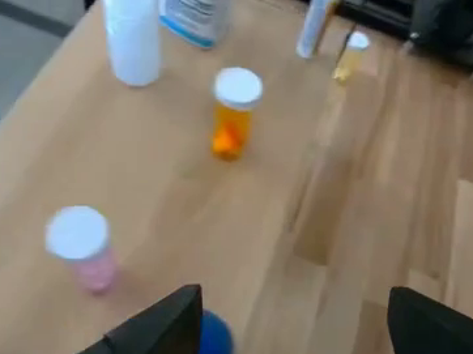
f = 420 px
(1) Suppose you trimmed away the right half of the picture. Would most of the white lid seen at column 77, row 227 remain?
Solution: yes
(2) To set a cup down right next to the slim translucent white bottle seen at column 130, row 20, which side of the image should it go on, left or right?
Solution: left
